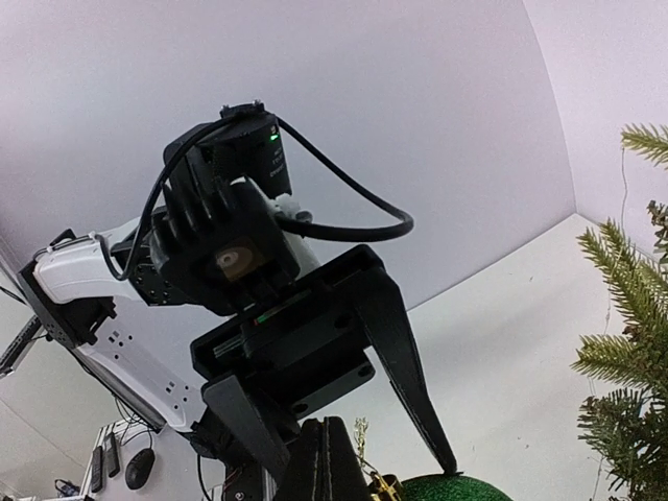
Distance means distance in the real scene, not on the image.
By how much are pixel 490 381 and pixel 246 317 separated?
1.456 feet

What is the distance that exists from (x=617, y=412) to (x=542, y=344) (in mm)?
403

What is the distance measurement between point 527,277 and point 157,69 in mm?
709

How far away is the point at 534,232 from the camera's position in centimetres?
65.3

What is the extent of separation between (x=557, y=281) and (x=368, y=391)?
0.382 m

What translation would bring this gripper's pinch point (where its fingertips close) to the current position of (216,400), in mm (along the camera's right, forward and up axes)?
(-45, 43, -10)

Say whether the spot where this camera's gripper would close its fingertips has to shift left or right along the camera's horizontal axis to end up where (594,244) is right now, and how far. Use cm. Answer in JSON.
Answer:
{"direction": "right", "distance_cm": 15.6}

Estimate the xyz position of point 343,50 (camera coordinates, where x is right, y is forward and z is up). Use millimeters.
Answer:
(25, 471, 294)

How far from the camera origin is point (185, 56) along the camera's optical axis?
442mm

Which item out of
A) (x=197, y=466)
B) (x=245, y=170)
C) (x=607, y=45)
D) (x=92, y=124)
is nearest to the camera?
(x=245, y=170)

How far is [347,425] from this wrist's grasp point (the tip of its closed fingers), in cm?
50.0

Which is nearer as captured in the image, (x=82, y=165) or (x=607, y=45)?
(x=607, y=45)

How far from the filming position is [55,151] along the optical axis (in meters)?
0.463

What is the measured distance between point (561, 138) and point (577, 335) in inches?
14.88

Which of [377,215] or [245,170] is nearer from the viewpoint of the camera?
[245,170]

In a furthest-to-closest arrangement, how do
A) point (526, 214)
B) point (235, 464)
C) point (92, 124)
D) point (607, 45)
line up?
point (526, 214) → point (235, 464) → point (92, 124) → point (607, 45)

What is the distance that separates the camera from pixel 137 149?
0.489 metres

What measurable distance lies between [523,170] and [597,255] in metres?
0.495

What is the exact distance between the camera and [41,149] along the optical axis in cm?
45.5

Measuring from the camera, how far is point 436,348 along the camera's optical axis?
1.874 feet

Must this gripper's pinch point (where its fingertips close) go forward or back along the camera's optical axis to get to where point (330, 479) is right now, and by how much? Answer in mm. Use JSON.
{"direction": "back", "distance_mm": 29}

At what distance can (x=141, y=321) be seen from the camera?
2.061 ft

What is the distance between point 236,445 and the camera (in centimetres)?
50.6

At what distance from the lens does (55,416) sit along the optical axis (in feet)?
3.895

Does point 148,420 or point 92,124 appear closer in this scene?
point 92,124

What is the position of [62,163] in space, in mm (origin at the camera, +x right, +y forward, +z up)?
(-440, 473, 146)

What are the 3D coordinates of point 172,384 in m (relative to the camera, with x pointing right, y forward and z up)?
(-0.222, 0.462, -0.192)
